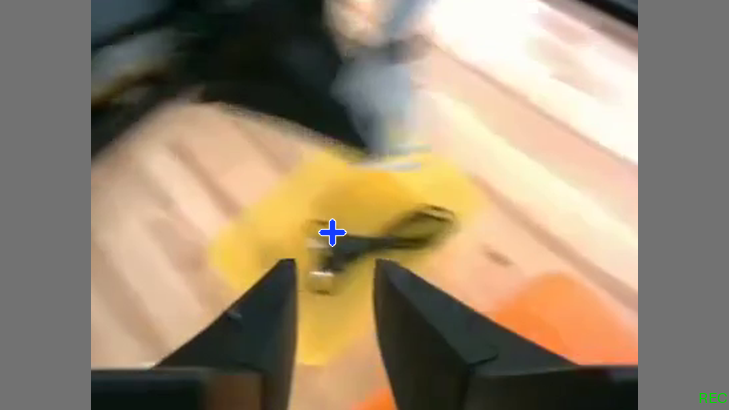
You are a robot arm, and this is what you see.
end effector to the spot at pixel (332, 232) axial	0.274 m
